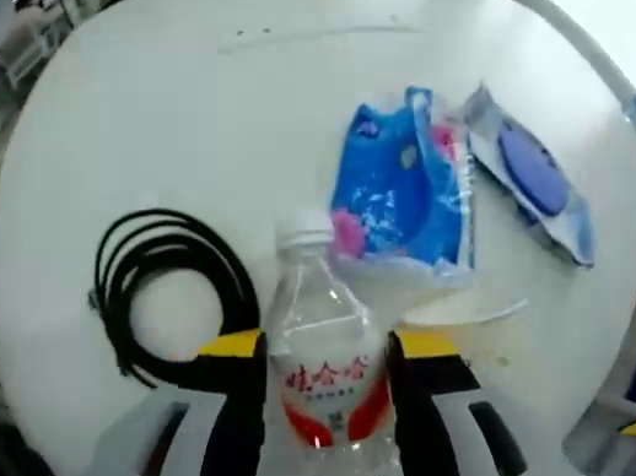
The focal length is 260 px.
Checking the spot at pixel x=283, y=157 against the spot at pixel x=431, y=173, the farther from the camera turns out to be the spot at pixel x=283, y=157.
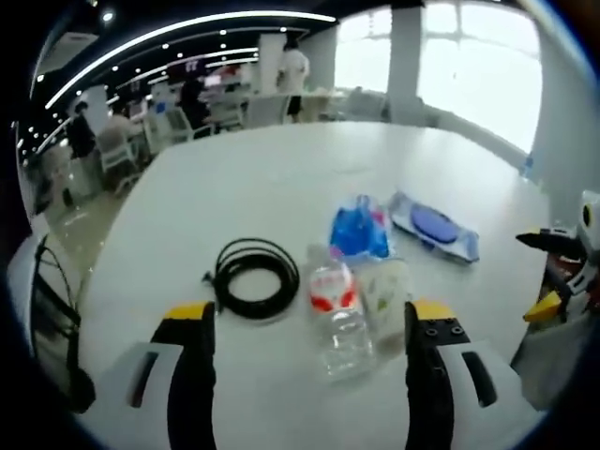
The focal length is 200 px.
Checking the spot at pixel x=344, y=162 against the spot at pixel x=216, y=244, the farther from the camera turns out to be the spot at pixel x=344, y=162.
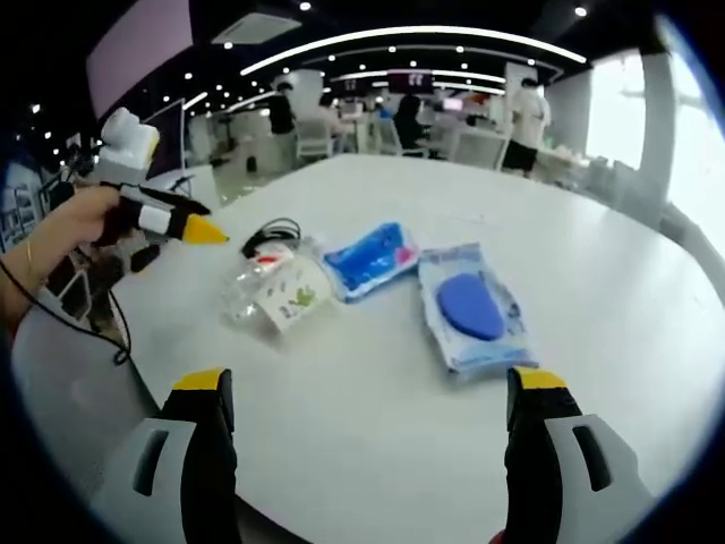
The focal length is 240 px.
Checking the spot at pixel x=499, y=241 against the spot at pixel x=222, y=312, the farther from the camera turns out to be the spot at pixel x=499, y=241.
